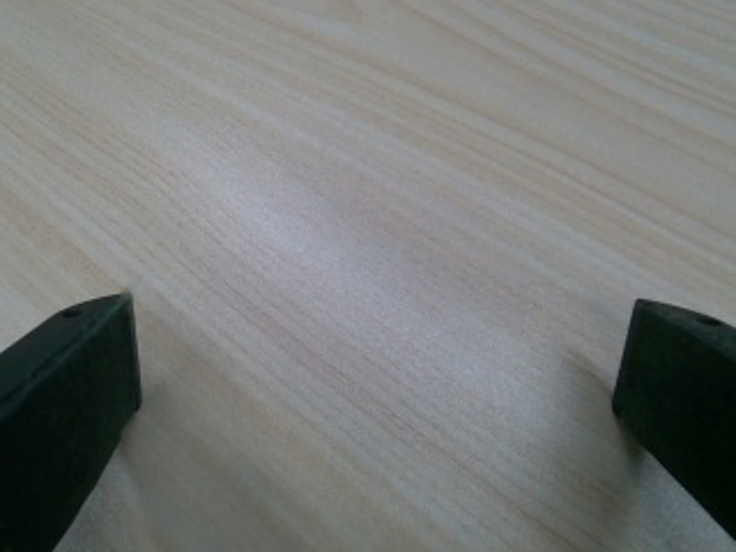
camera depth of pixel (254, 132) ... 5 inches
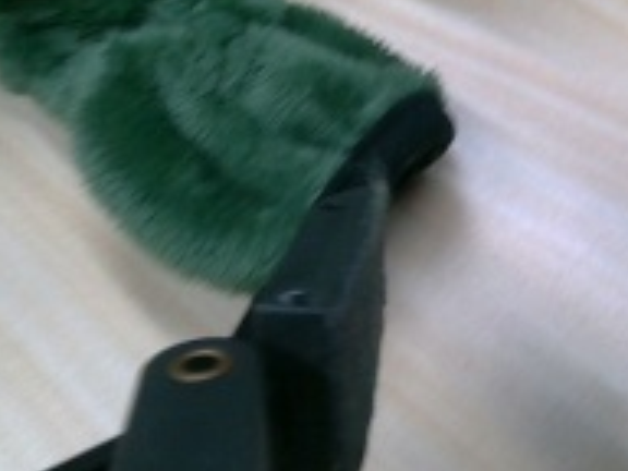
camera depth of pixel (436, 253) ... 6 inches
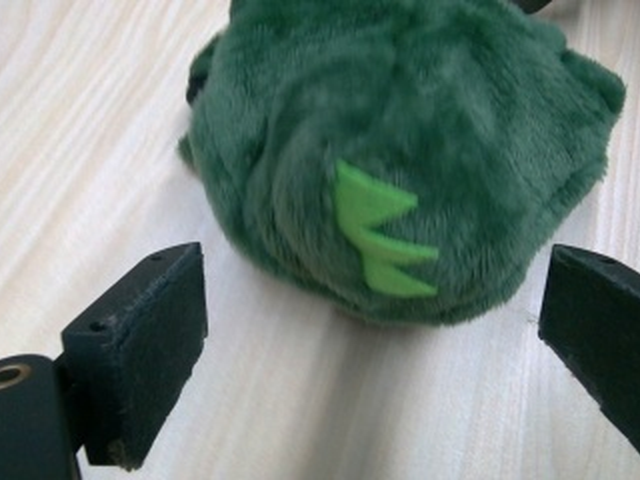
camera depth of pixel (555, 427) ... 6 inches
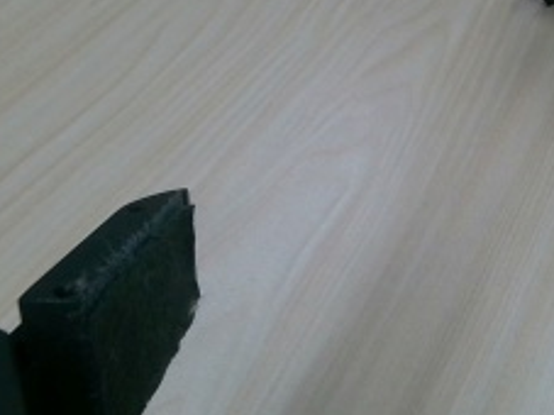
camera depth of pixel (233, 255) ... 9 inches
